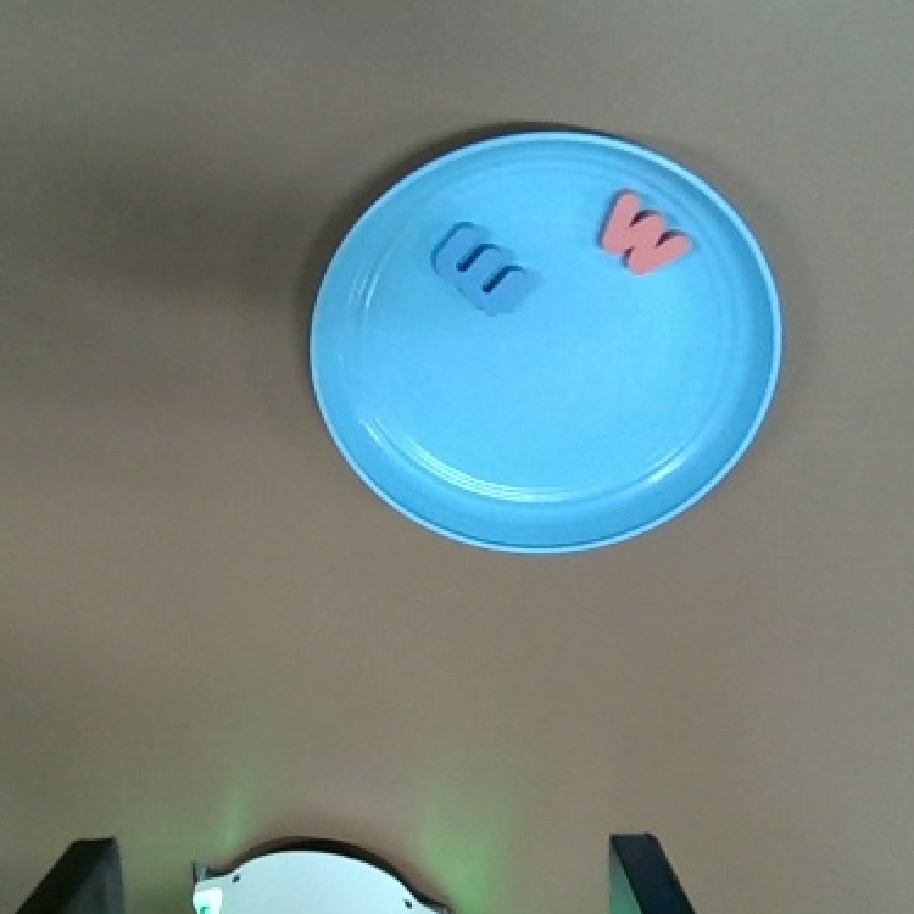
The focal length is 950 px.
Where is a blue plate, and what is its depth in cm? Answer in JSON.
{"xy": [547, 335], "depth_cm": 41.3}
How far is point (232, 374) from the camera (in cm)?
44.2
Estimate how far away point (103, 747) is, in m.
0.614
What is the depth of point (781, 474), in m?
0.449
